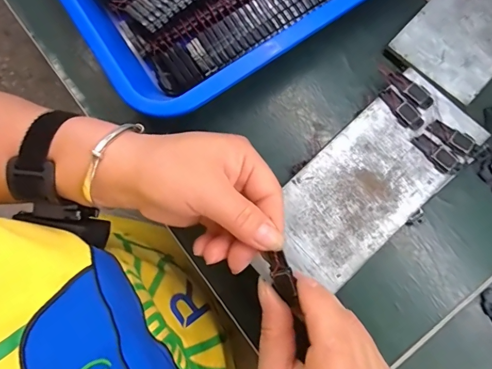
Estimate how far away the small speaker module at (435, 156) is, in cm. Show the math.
Edges: (421, 134), (457, 170)
True size ≈ 3.8 cm
Apparent size = √((457 − 421)² + (170 − 134)²) = 51 px
Focal length ≈ 380 px
Distance from the camera = focal length × true size ÷ apparent size = 380 × 3.8 ÷ 51 = 28.3 cm
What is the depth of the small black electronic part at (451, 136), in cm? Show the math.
Edges: (428, 125), (474, 152)
True size ≈ 4.0 cm
Apparent size = √((474 − 428)² + (152 − 125)²) = 53 px
Distance from the camera = focal length × true size ÷ apparent size = 380 × 4.0 ÷ 53 = 28.7 cm
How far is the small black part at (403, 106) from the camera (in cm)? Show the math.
Edges: (381, 91), (419, 128)
True size ≈ 4.1 cm
Apparent size = √((419 − 381)² + (128 − 91)²) = 53 px
Distance from the camera = focal length × true size ÷ apparent size = 380 × 4.1 ÷ 53 = 29.4 cm
